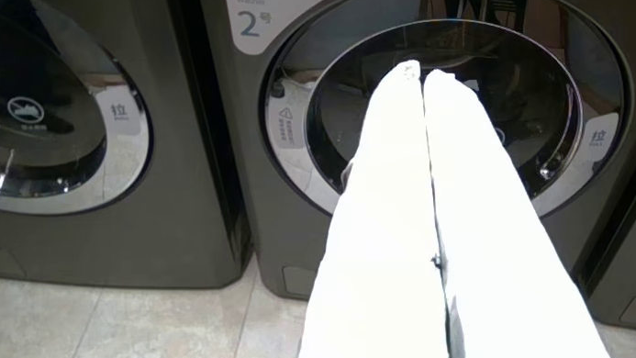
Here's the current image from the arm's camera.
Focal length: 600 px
Between the surface at (98, 227) and the surface at (137, 188), what's the distance, in meters? Answer in JSON. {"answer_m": 0.161}
Tell me how far into the scene the surface at (15, 158) sits, measured from the camera. (Unit: meters) Answer in JSON. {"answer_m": 1.085}
Estimate depth: the surface at (137, 188). (Unit: meters) Answer in JSON. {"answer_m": 1.105}
distance from camera to the surface at (98, 227), in meters? Answer in JSON. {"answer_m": 1.207}
Camera distance of the surface at (619, 295), in meters? Answer in JSON. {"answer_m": 1.187}
How far off is the surface at (32, 180) from whoever took this picture, in meters? Answer in JSON. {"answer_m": 1.116}
How far would I have to move to get from the surface at (91, 240) to the surface at (221, 214) in a straight line, in meters? Answer in JSON. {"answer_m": 0.266}
